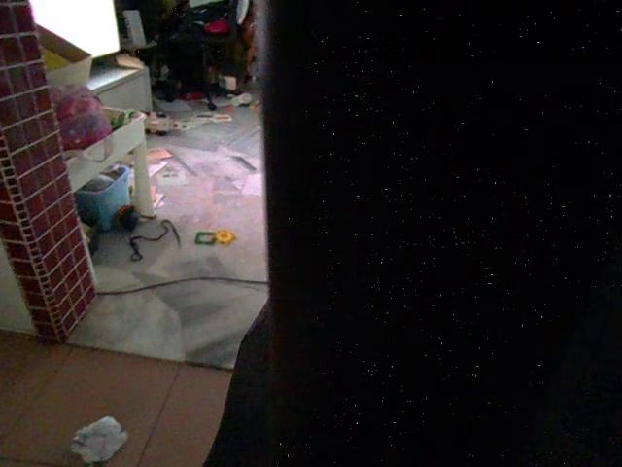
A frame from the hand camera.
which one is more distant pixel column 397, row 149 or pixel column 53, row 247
pixel column 53, row 247
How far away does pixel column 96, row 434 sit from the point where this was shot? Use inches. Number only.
31.1
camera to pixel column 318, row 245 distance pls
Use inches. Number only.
2.9
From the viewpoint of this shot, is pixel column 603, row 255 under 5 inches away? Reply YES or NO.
YES
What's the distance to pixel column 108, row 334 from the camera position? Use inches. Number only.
39.7
